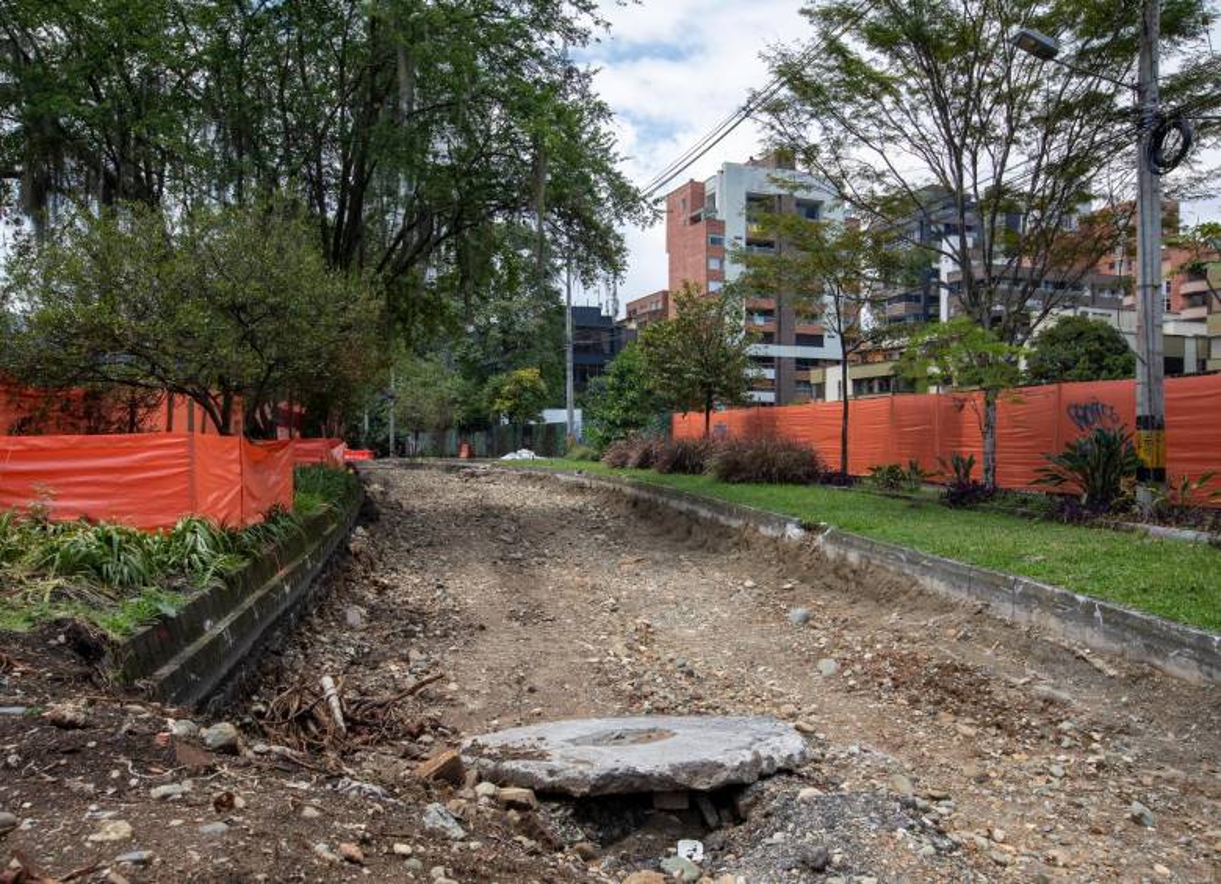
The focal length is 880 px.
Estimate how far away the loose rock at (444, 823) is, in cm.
372.5
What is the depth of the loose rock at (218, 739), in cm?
407.8
